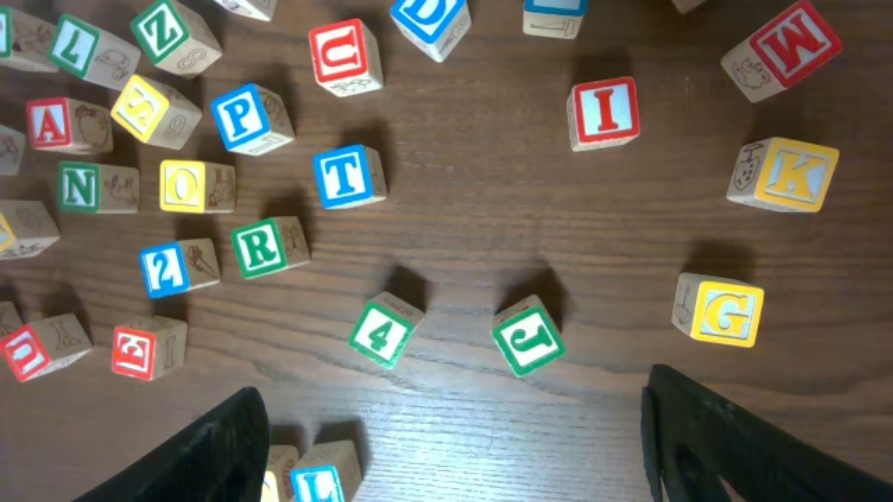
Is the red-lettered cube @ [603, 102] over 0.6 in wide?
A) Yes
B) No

A) Yes

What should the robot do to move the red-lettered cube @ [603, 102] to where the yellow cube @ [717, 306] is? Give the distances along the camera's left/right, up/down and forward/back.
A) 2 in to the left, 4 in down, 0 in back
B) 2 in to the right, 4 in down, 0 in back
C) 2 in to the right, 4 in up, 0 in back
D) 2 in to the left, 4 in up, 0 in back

B) 2 in to the right, 4 in down, 0 in back

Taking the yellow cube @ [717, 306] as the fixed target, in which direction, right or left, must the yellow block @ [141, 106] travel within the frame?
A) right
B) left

A) right

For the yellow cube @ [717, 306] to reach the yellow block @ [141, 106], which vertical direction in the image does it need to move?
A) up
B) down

A) up

